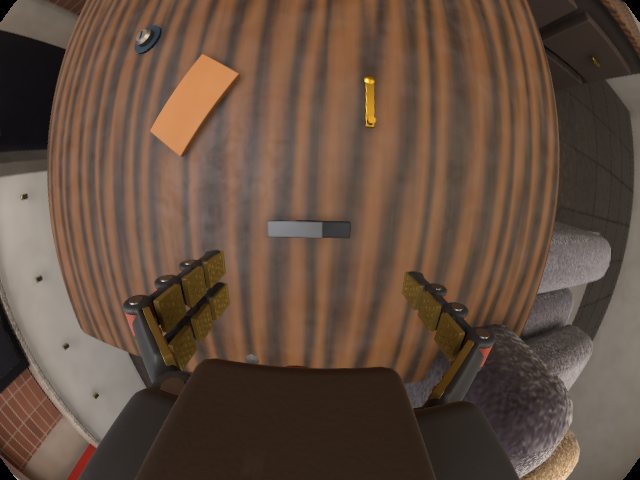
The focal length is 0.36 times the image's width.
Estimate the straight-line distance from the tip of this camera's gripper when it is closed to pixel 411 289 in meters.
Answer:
0.069

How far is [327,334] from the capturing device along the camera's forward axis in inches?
13.74

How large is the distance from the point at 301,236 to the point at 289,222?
0.024m

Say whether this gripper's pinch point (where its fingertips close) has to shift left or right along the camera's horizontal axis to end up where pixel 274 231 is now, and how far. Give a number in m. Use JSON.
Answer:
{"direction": "left", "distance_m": 0.055}

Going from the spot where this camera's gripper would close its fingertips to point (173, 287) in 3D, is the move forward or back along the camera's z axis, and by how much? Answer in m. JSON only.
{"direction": "back", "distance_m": 0.067}

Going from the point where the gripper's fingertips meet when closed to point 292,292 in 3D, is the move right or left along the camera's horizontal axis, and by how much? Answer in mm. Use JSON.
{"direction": "left", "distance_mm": 36}

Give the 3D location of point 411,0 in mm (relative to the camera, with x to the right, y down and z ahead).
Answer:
(146, -381, 208)

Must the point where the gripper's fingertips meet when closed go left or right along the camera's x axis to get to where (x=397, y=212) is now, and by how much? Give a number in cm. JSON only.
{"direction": "right", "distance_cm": 10.8}

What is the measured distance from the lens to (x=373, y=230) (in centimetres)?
30.6

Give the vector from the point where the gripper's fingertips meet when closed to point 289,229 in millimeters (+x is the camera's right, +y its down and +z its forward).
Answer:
(-35, -44, 130)

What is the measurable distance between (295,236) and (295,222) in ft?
0.060

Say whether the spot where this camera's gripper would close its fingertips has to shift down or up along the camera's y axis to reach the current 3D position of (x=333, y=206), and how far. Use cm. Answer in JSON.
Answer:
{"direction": "up", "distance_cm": 7.3}

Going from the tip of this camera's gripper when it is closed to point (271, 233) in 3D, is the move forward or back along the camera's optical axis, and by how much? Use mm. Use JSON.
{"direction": "forward", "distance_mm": 132}

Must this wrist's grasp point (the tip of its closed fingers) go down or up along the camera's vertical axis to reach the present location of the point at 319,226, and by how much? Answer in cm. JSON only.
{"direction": "up", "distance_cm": 4.7}

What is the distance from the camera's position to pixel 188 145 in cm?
27.0

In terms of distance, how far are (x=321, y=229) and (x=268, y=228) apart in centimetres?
6.9

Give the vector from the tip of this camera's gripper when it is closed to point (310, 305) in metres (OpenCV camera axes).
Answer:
(-0.010, 0.067, 0.169)

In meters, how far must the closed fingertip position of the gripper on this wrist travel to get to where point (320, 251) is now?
0.148

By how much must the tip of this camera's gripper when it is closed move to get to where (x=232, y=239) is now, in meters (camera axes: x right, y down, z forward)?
(-0.118, -0.031, 0.144)

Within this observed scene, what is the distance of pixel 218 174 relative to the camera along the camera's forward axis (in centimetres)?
28.7
